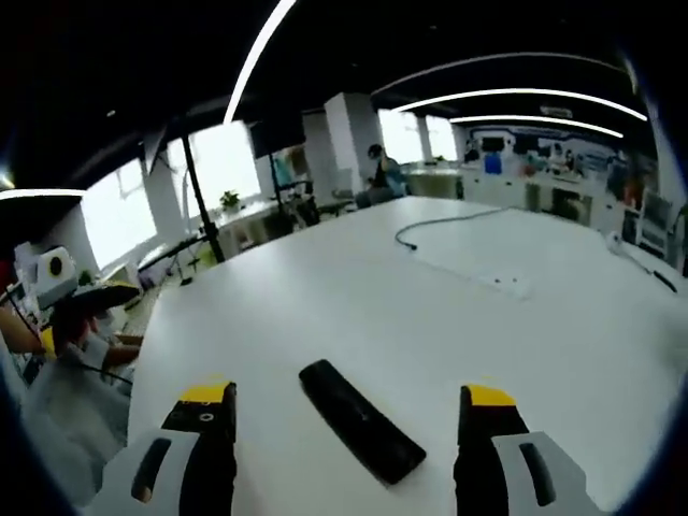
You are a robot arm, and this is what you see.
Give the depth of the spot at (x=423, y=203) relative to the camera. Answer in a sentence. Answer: Its depth is about 90 cm.
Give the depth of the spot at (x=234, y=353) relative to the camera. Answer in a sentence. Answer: Its depth is about 28 cm.
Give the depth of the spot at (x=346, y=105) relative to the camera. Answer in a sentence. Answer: Its depth is about 296 cm.
